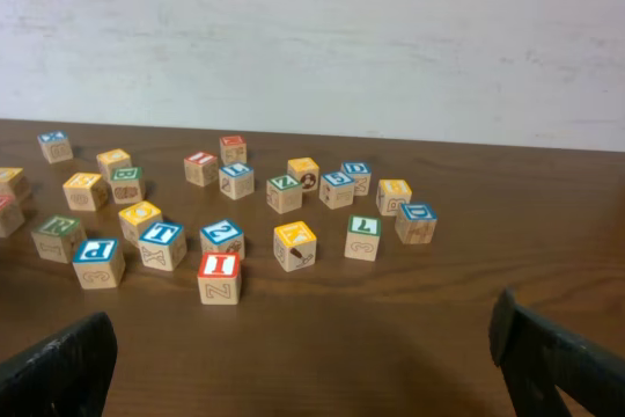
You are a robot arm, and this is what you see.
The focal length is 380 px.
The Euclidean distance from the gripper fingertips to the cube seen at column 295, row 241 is 23.4 cm.
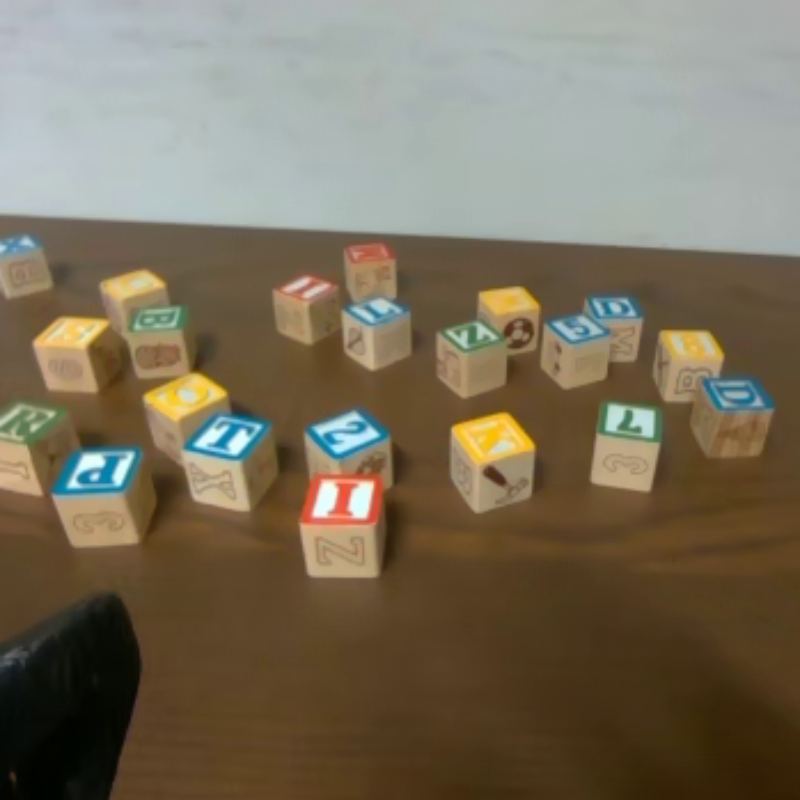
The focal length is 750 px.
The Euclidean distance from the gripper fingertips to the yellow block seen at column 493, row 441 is 24.0 cm.
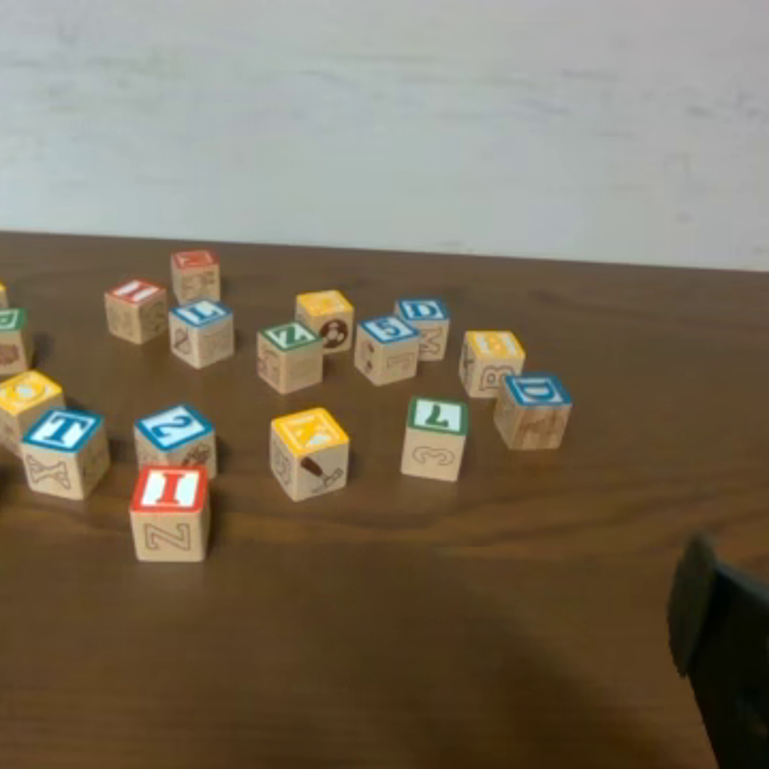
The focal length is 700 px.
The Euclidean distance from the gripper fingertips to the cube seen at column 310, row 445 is 23.4 cm.
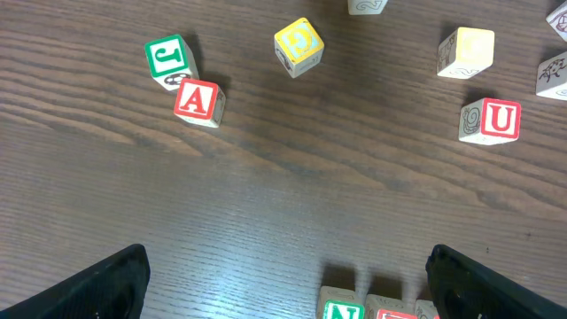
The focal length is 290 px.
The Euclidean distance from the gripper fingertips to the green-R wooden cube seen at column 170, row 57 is 19.6 cm.
